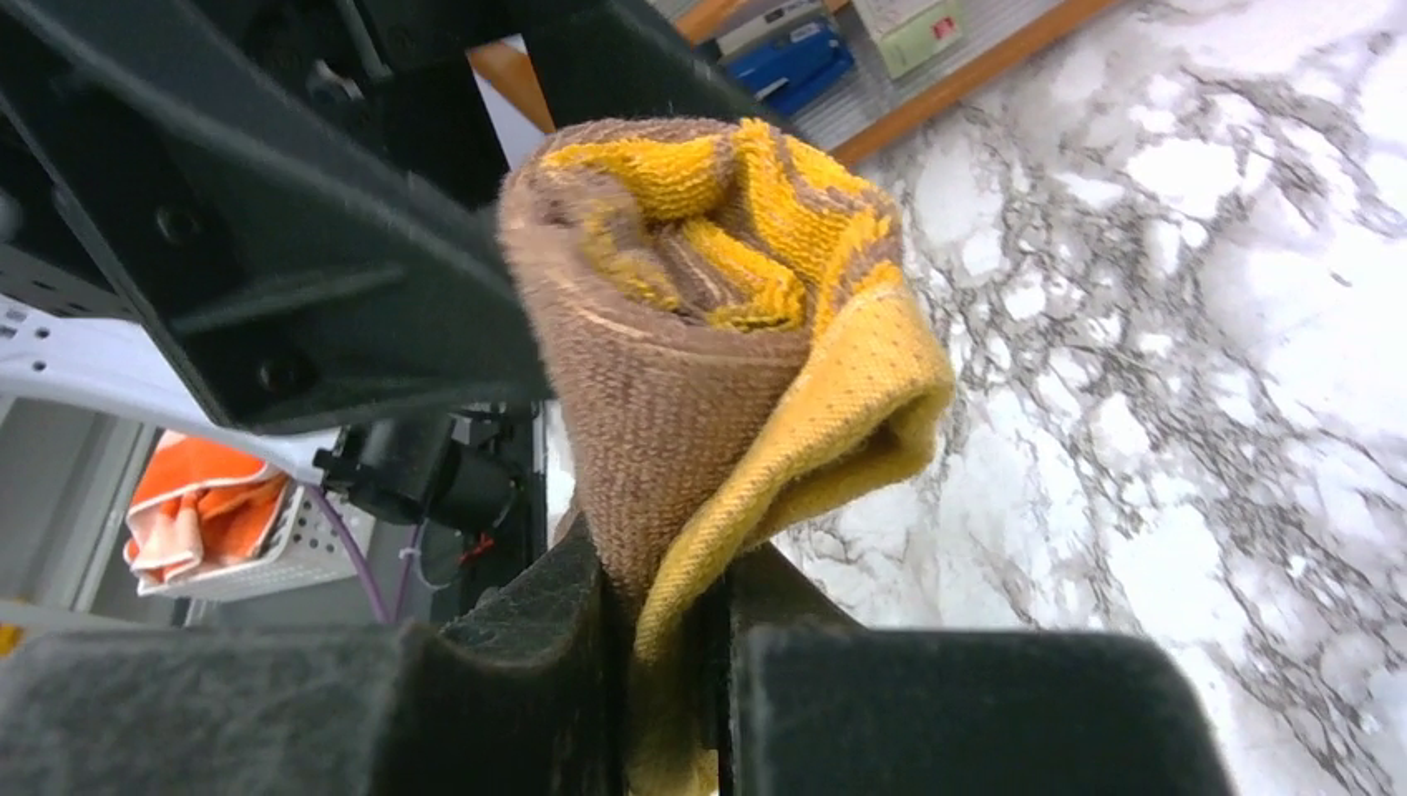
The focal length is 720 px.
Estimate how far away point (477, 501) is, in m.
0.537
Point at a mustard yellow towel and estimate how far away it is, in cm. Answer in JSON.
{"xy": [730, 232], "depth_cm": 9.8}
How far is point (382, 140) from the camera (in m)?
0.169
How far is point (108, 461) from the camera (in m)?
2.020
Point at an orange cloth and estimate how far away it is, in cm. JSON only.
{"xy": [196, 491], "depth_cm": 67.1}
